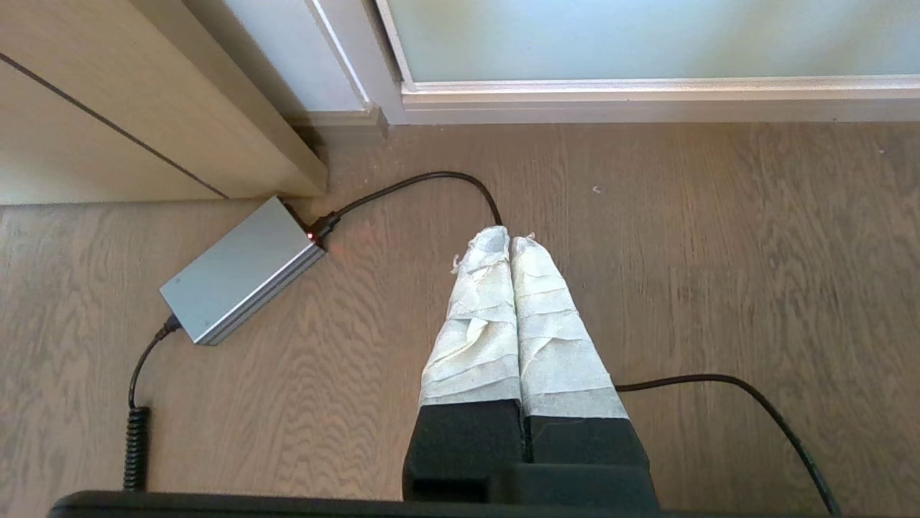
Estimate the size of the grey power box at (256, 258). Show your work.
Actual span ≈ 21.9 cm
Opposite edges: (181, 322), (301, 222)
Span in the image = √((301 - 181)² + (322 - 222)²) = 156 px
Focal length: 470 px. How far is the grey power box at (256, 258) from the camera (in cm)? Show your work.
Depth = focal length · actual span / span in the image = 470 · 21.9 / 156 = 66.0 cm
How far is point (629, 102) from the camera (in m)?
0.69
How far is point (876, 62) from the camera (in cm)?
60.5
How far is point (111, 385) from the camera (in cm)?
71.0
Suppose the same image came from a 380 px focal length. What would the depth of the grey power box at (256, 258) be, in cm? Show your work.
Depth = focal length · actual span / span in the image = 380 · 21.9 / 156 = 53.3 cm
